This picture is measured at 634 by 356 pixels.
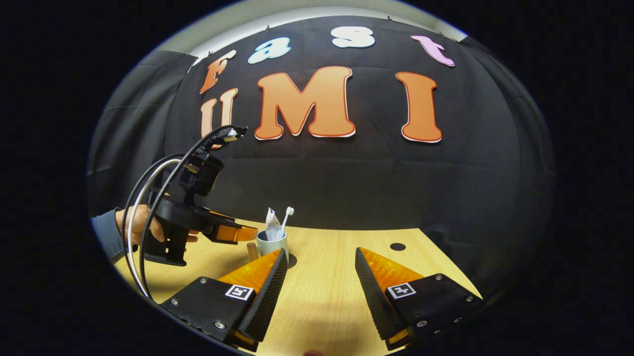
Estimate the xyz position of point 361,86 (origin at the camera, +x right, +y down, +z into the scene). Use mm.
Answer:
(147, -372, 429)

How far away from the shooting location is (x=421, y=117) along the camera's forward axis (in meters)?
0.409

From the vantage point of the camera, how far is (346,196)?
1.783 ft

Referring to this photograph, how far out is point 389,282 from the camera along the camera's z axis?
7.8 cm

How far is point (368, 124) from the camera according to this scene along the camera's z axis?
1.516ft

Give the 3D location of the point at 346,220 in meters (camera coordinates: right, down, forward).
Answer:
(0.106, 0.162, 0.568)

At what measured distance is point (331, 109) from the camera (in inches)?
18.45

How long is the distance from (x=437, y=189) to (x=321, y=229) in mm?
480

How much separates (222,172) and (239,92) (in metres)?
0.423

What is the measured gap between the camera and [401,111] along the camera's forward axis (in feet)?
1.386

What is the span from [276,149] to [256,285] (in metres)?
0.532

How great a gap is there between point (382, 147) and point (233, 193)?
0.647 meters

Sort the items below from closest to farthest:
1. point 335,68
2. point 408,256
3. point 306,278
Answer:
point 306,278
point 408,256
point 335,68

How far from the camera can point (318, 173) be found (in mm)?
543

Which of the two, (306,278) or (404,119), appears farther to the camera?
(404,119)

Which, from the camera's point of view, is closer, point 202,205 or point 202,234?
point 202,234

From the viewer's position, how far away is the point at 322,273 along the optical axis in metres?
0.339

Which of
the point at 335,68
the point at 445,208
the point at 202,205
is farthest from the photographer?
the point at 202,205

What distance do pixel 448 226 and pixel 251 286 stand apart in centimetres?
73.6

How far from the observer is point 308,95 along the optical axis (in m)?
0.471

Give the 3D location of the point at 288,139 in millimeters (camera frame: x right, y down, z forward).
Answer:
(-104, -174, 532)

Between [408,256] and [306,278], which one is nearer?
[306,278]

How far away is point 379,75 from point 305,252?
721 mm
